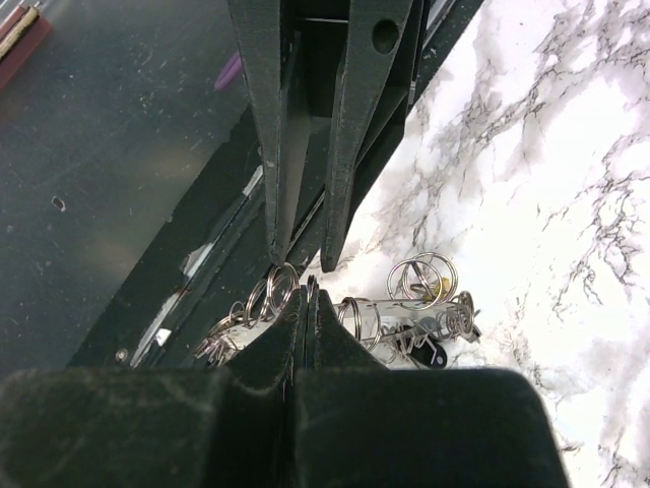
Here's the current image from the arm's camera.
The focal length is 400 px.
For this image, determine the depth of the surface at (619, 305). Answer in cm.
30.0 centimeters
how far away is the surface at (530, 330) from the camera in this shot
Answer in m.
0.309 meters
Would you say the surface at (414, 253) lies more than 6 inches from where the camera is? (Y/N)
Y
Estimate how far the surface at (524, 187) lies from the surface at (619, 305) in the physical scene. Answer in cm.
11.6 centimeters
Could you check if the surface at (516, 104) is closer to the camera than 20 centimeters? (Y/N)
N
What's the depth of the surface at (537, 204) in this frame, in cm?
33.5 centimeters
